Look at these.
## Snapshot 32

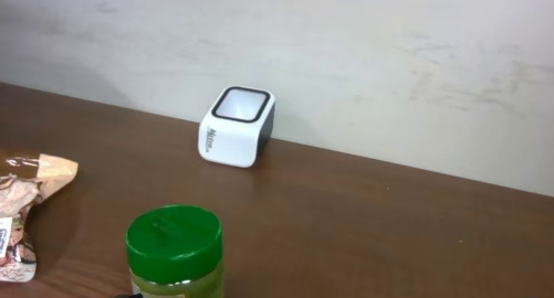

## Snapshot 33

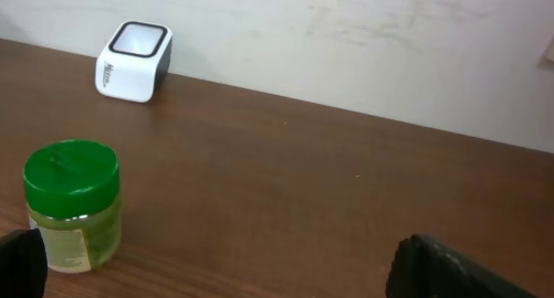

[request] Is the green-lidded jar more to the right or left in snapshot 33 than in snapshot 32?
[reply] left
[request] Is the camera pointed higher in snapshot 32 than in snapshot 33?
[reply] yes
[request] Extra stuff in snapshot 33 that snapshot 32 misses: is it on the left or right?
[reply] right
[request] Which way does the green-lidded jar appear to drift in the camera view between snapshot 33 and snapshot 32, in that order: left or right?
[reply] right
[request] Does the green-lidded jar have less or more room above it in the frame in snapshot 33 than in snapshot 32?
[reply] less
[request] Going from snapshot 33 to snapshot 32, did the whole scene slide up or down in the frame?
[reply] down
